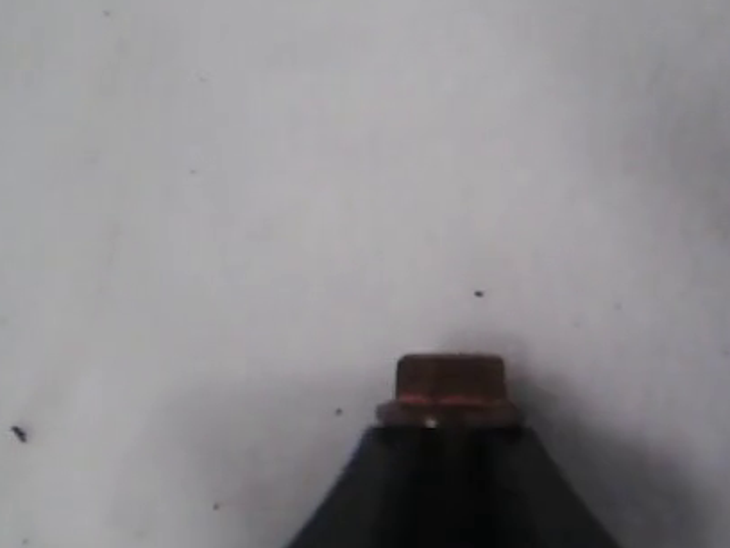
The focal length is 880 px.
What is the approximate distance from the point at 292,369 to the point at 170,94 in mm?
47

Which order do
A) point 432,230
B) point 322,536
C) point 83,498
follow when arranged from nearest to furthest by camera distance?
1. point 322,536
2. point 432,230
3. point 83,498

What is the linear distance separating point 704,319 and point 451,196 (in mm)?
35

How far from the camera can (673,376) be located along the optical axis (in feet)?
0.319

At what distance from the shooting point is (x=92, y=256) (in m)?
0.141

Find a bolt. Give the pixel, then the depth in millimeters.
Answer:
(449, 385), 107 millimeters

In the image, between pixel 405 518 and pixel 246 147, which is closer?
pixel 405 518

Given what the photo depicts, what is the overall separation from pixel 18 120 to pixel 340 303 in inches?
2.72

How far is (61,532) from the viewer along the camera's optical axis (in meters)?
0.139

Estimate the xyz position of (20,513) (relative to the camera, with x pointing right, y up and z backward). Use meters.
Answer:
(-0.052, -0.037, -0.143)

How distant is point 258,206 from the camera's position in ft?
0.417

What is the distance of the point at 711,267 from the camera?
0.096 m

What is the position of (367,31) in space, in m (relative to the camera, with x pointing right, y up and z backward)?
(0.000, 0.033, -0.121)

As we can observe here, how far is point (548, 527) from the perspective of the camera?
0.088m

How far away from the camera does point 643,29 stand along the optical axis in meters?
0.103

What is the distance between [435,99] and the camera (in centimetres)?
11.5

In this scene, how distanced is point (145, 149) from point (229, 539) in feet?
0.193

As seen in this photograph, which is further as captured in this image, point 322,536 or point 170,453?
point 170,453
